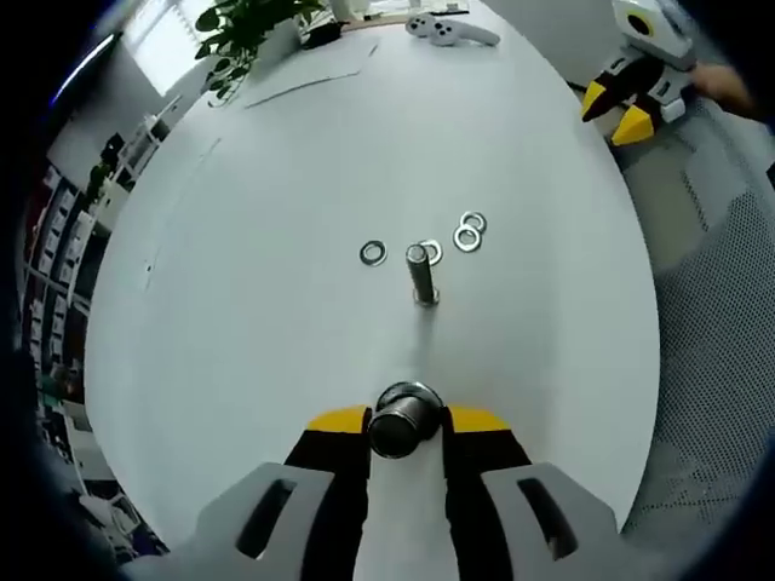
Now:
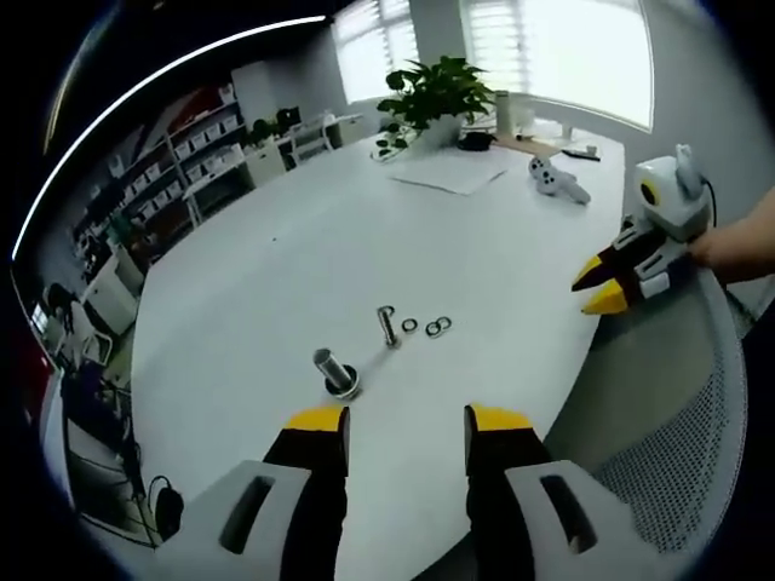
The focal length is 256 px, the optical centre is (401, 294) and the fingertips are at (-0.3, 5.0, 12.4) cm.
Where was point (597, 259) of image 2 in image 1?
[598, 86]
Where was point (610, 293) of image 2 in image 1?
[639, 120]
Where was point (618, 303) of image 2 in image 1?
[645, 129]
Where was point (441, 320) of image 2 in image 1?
[468, 222]
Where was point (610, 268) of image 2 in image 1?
[611, 91]
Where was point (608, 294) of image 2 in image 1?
[637, 121]
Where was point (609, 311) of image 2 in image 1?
[637, 139]
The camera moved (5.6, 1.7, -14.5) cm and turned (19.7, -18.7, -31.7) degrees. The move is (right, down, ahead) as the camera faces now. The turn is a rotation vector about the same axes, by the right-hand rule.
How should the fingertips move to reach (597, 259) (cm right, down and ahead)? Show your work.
Match in image 1: (598, 86)
Lens distortion: too large to triangulate
Estimated depth ≈ 22.9 cm
Right of the camera ≈ 22.5 cm
Down from the camera ≈ -4.0 cm
Offset = (right, down, depth) - fingertips = (22.5, -4.0, 22.9) - (-0.3, 5.0, 12.4) = (22.8, -9.0, 10.5) cm
Between the fingers? no
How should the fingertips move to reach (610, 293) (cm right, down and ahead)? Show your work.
Match in image 1: (639, 120)
Lens distortion: too large to triangulate
Estimated depth ≈ 19.1 cm
Right of the camera ≈ 20.8 cm
Down from the camera ≈ -0.1 cm
Offset = (right, down, depth) - fingertips = (20.8, -0.1, 19.1) - (-0.3, 5.0, 12.4) = (21.1, -5.1, 6.7) cm
Between the fingers? no
